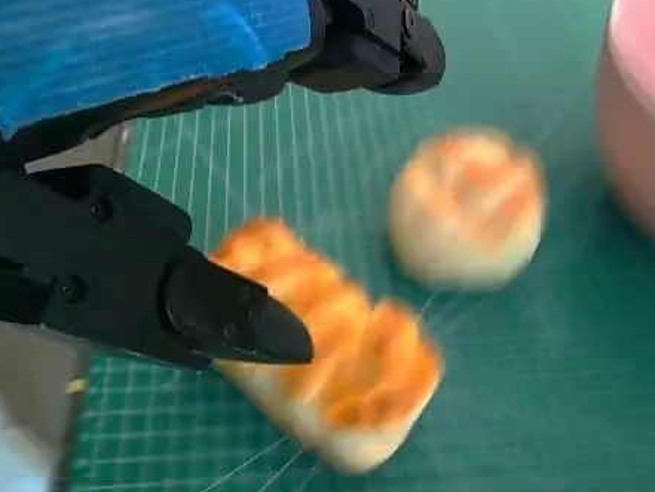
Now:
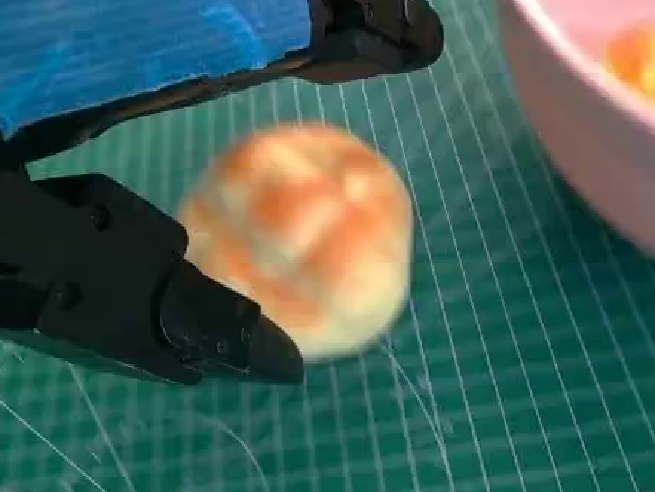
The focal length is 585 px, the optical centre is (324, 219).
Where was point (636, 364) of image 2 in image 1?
[651, 322]
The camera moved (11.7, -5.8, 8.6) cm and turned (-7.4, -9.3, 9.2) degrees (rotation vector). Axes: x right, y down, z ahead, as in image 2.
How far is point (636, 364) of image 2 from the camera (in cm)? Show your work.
In image 1: (651, 322)
Lens distortion: small
With the camera's turn undone = (651, 322) rotated by (7.4, 9.3, -9.2) degrees = (793, 186)
Shift in y = 186 − 364 = -178 px
Pixels from centre = 186 − 219 = -33 px
Depth = (focal length × move down − pixels from centre × move ahead) ÷ shift = (585 × (-5.8) − (-33) × 8.6) ÷ (-178) = (-3393 − (-283.8)) ÷ (-178) = -3109.2 ÷ (-178) = 17.5 cm
